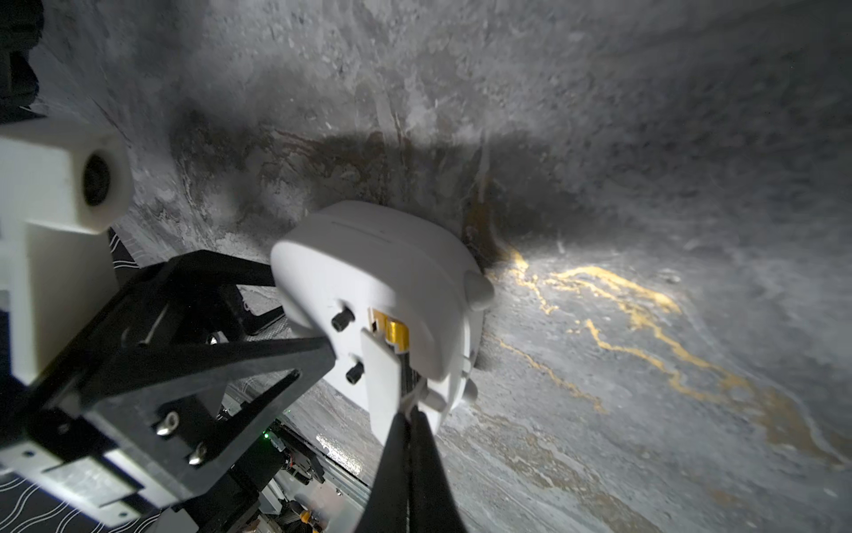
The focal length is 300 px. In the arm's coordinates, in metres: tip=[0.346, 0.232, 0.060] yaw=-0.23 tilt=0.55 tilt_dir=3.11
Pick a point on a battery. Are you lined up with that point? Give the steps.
Battery: pixel (398, 333)
Going straight down, the gripper lands at: (435, 396)
Gap right in the image ≈ -0.014 m
Gap up in the image ≈ 0.021 m
Image right, in the arm's axes = (cos(yaw), sin(yaw)) = (cos(-0.23), sin(-0.23)) = (0.974, -0.228)
Image up, in the arm's axes = (-sin(yaw), cos(yaw)) = (0.228, 0.974)
Move = gap right * image right + gap up * image up = -0.014 * (0.974, -0.228) + 0.021 * (0.228, 0.974) = (-0.009, 0.024) m
New position = tip + move = (0.346, 0.232) + (-0.009, 0.024) = (0.337, 0.256) m
Length of the move = sqrt((-0.009)^2 + 0.024^2) = 0.026 m
Lined up (within 0.02 m)? 0.026 >= 0.02, so no
